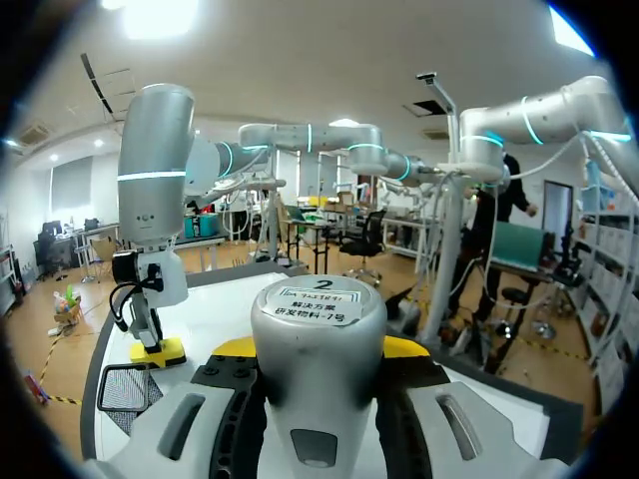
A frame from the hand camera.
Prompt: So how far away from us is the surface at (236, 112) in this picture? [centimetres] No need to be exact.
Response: 303

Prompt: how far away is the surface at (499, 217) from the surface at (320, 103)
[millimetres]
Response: 3155

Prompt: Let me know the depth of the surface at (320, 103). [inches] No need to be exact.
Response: 114

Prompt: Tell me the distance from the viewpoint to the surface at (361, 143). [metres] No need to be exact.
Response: 0.65

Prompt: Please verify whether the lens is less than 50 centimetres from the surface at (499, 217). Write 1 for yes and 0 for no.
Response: 0

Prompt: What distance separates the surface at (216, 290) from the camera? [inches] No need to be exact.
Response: 23

